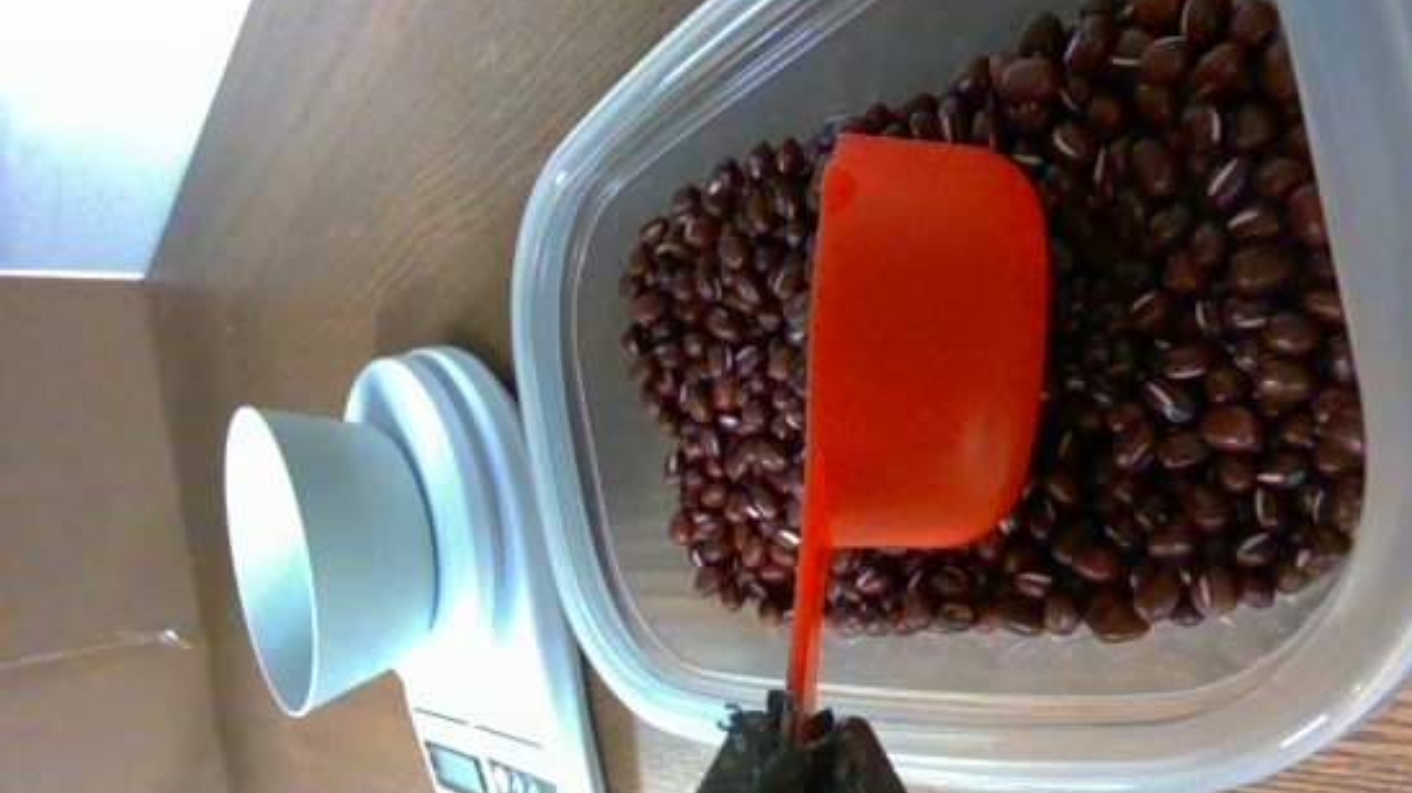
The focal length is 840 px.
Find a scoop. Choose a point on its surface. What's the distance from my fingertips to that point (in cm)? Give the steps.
Where the fingertips would meet: pixel (815, 759), depth ≈ 9.5 cm
Scoop: pixel (931, 256), depth ≈ 10.5 cm
Forward = object depth - fingertip depth = 10.5 - 9.5 = 1.0 cm
Right of the fingertips ≈ 1.4 cm
Down from the fingertips ≈ -5.9 cm
Distance = √(forward² + right² + down²) = √(1.0² + 1.4² + (-5.9)²) = 6.1 cm
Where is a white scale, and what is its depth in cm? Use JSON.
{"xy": [490, 670], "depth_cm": 33.3}
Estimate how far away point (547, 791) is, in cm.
32.1
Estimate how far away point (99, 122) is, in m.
0.650
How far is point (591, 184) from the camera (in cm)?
16.1
